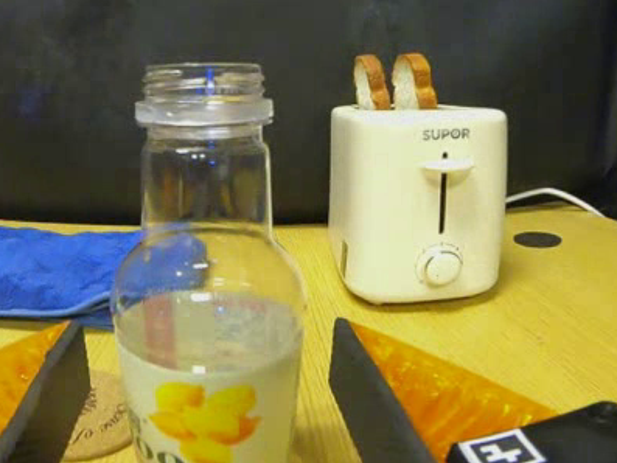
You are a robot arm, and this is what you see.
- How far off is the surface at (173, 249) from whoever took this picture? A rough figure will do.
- 14 cm.
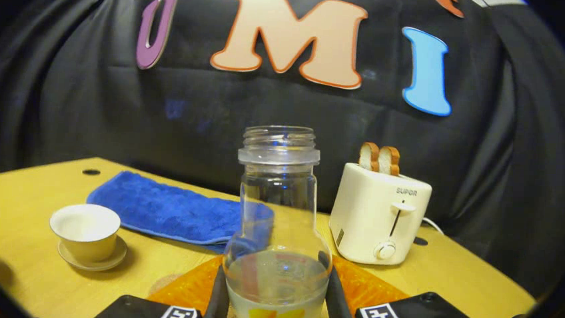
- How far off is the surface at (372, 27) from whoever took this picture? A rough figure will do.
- 43 cm.
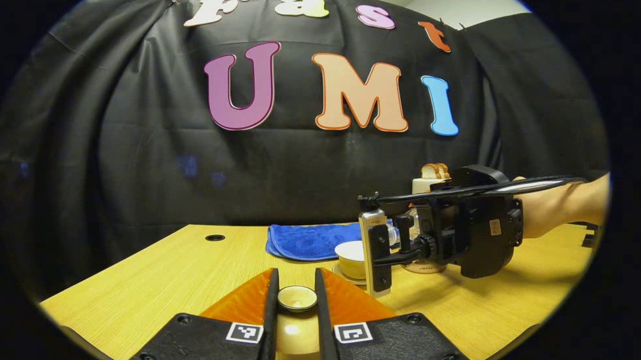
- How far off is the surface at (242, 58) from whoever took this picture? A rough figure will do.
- 57 cm.
